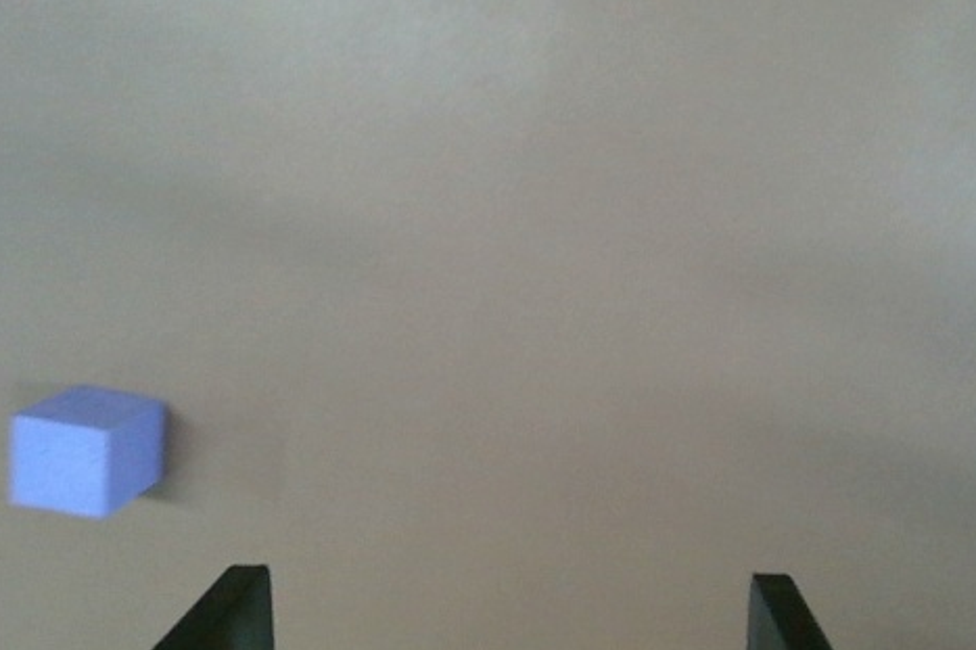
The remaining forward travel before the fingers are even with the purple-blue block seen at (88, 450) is 312 mm.
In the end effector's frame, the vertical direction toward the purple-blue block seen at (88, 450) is down.
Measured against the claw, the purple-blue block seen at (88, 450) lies left.
